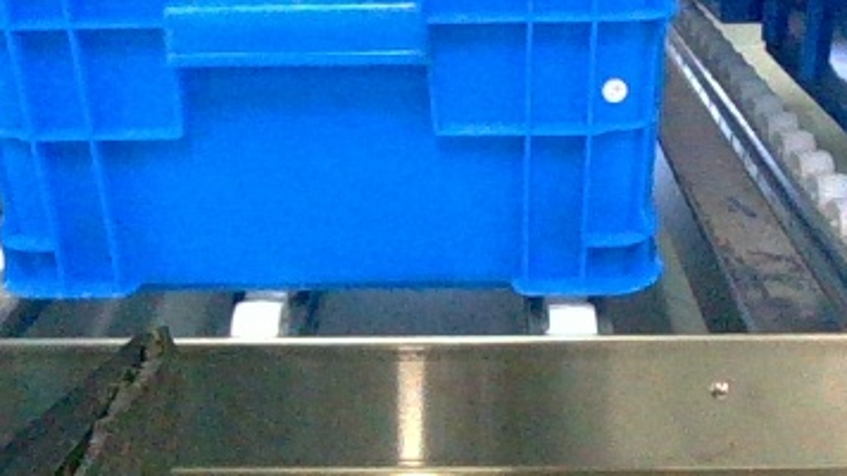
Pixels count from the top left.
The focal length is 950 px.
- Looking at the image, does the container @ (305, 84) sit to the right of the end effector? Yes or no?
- no
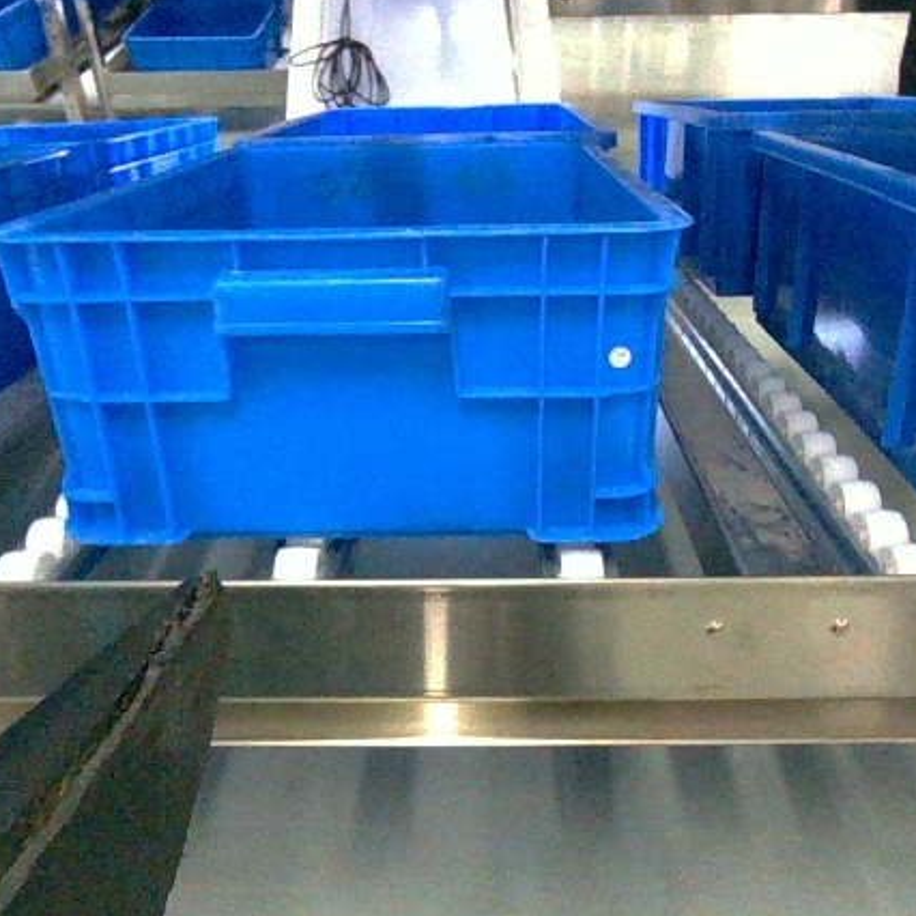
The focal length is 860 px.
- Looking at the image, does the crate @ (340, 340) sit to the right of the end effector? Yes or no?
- no
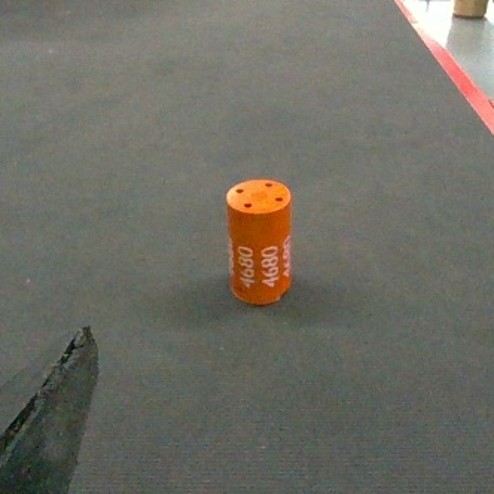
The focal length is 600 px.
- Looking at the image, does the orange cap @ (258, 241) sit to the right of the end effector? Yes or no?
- no
